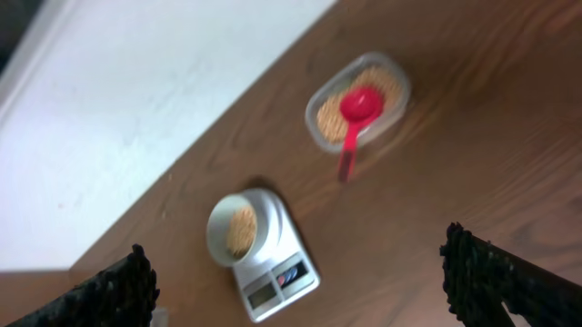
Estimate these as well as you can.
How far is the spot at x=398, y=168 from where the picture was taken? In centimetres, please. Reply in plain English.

46.3 cm or so.

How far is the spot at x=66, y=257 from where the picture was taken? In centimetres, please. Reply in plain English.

94.5 cm or so.

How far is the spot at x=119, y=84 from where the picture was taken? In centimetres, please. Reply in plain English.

57.2 cm or so.

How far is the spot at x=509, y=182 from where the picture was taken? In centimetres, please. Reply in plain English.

37.8 cm or so.

